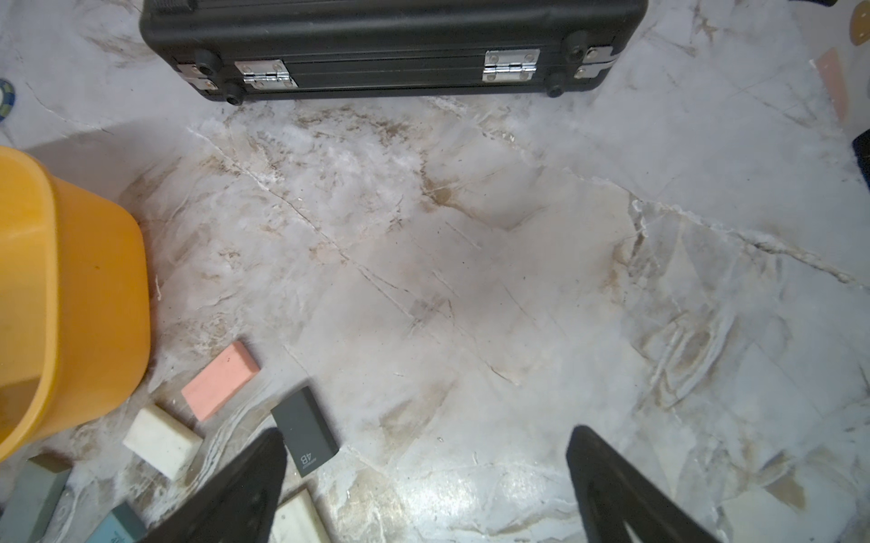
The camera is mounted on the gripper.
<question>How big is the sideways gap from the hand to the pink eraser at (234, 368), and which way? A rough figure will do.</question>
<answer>left 13 cm</answer>
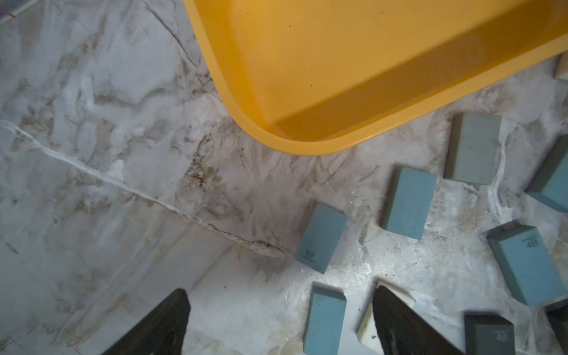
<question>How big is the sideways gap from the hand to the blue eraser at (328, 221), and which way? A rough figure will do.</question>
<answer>right 3 cm</answer>
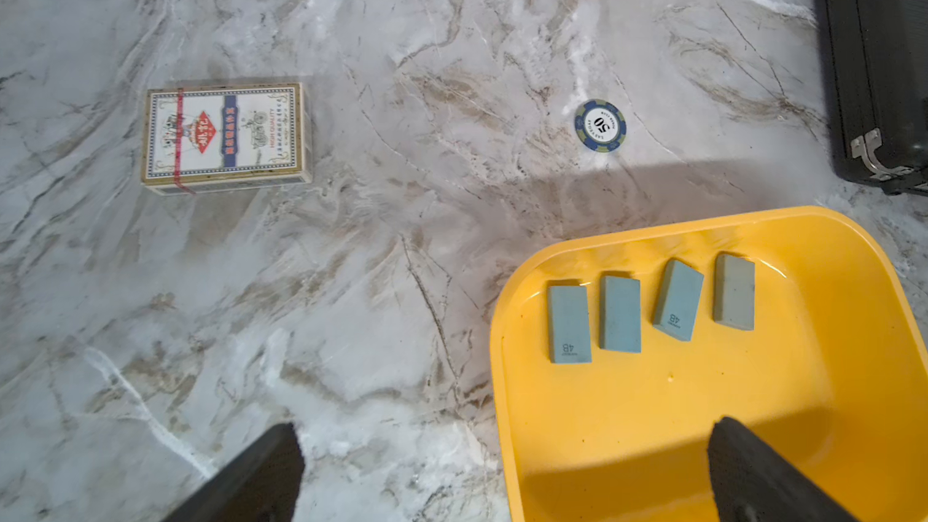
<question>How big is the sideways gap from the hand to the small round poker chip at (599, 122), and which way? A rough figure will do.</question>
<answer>right 7 cm</answer>
